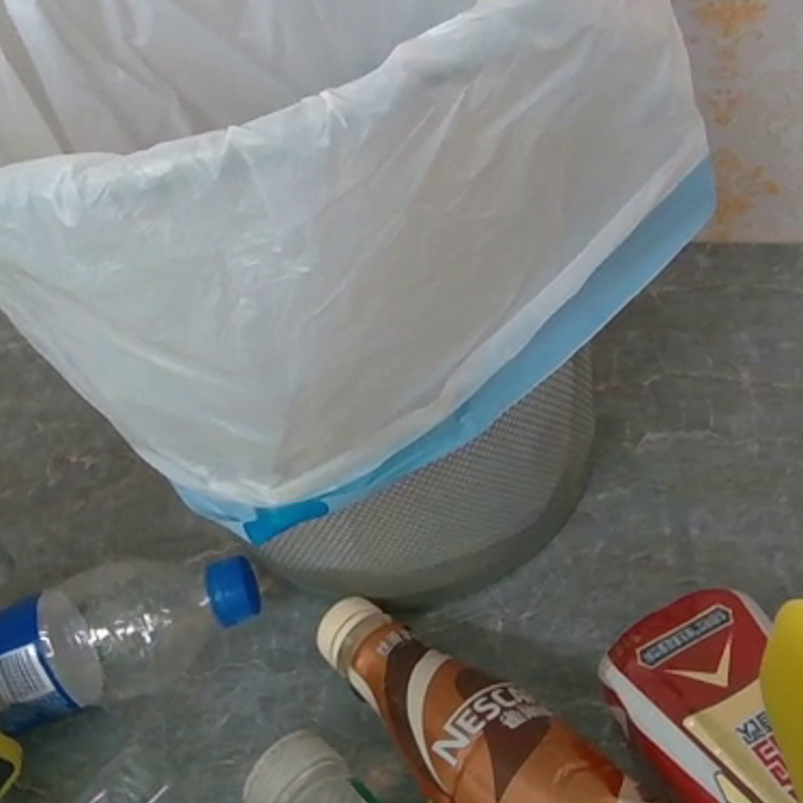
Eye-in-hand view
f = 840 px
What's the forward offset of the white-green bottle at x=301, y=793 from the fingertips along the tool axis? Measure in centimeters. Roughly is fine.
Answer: 14cm
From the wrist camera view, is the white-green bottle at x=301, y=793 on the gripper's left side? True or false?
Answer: True
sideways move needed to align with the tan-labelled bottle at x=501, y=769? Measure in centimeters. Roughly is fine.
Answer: 5cm right
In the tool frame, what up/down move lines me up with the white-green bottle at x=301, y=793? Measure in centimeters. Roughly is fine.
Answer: 23cm down
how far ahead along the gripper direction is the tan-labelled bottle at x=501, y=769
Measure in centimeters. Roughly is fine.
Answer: 12cm
